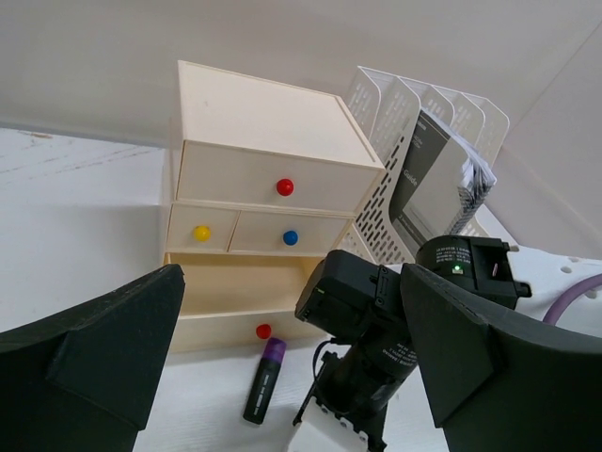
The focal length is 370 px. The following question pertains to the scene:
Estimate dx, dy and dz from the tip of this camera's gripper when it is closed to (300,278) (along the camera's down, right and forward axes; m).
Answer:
(0.058, 0.001, 0.438)

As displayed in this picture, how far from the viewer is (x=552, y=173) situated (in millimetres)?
863

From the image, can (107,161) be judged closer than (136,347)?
No

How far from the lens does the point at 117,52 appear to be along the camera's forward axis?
584 mm

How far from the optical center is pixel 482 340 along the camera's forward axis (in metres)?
0.08

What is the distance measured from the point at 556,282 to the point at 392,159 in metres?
0.40

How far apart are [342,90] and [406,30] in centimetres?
15.8

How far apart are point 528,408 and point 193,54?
682mm

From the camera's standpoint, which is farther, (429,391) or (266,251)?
(266,251)

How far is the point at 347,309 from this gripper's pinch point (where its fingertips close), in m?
0.15

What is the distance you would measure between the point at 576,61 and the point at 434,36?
0.38m

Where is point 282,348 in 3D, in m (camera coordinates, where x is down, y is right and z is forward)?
(0.152, -0.027, 0.474)

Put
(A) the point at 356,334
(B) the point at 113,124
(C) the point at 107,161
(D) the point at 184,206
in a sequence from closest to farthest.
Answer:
(A) the point at 356,334
(D) the point at 184,206
(C) the point at 107,161
(B) the point at 113,124

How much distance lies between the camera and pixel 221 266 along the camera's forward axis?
54.9 centimetres

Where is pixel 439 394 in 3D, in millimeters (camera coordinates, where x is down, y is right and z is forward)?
(48, 40, 109)

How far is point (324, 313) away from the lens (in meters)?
0.30

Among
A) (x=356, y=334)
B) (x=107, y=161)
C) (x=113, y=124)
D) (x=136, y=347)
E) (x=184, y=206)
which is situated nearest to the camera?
(x=136, y=347)

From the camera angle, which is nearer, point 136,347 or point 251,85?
point 136,347

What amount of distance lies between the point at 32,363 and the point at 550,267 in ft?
0.99

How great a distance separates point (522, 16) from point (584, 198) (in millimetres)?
405

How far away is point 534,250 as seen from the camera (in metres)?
0.28

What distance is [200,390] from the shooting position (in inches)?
16.54

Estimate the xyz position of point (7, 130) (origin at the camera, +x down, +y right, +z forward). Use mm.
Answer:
(-164, -481, 593)

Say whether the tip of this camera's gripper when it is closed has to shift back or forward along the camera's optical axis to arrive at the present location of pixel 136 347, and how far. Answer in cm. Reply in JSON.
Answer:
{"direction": "back", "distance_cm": 3.9}

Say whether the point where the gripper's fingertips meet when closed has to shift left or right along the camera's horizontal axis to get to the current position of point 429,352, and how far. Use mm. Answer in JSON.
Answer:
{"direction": "right", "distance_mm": 46}

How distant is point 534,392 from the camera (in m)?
0.06

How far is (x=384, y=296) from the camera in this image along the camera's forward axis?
28.3cm
